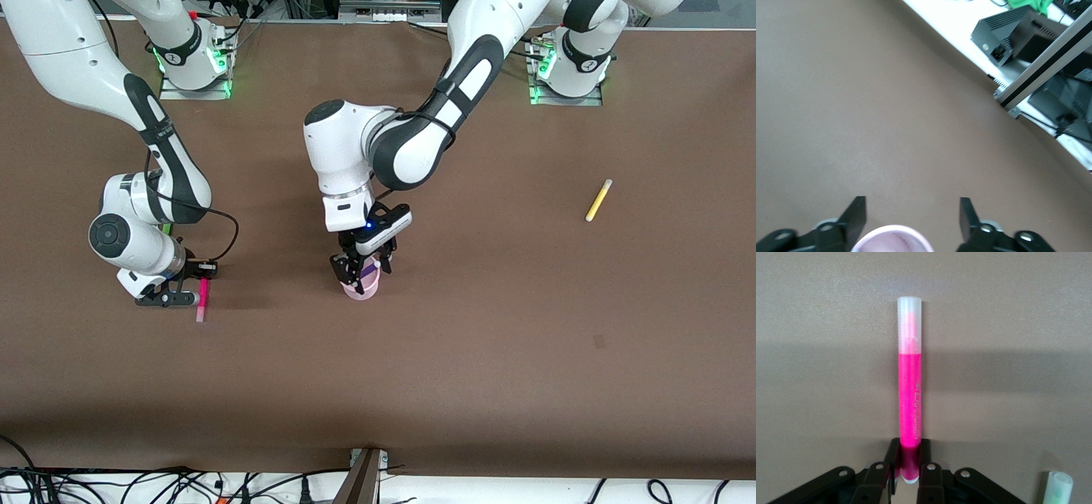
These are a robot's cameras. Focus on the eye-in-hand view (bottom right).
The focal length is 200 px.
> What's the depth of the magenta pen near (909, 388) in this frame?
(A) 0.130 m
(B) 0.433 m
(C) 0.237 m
(A) 0.130 m
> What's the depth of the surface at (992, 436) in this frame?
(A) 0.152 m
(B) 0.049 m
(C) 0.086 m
(A) 0.152 m
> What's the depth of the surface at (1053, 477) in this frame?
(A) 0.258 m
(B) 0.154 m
(B) 0.154 m
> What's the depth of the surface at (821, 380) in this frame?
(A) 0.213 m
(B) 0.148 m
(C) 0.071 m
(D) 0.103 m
(B) 0.148 m
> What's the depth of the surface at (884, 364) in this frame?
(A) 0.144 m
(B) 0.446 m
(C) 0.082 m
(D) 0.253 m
(A) 0.144 m
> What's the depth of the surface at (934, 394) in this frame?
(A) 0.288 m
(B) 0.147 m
(B) 0.147 m
